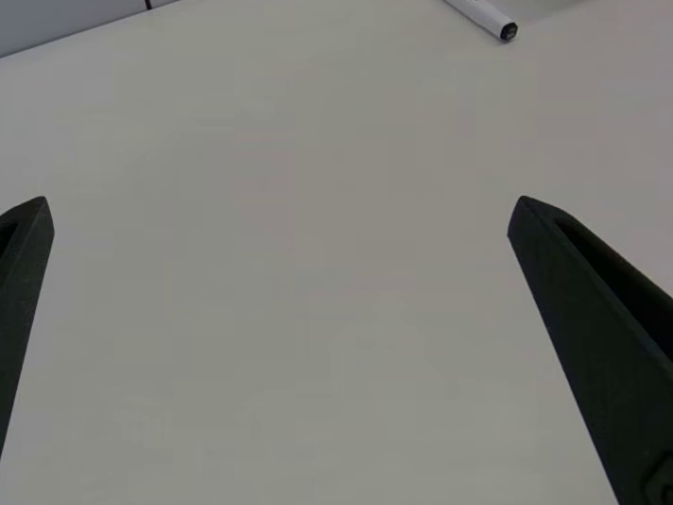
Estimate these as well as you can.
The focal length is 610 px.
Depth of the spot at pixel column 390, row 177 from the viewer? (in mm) 423 millimetres
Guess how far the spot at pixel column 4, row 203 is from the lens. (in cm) 41.3 centimetres
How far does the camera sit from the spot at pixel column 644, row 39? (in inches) 19.7 inches
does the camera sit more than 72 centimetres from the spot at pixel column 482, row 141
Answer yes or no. no
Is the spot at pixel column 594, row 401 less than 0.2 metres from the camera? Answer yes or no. yes
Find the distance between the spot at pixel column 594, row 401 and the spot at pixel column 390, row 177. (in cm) 33.0 centimetres
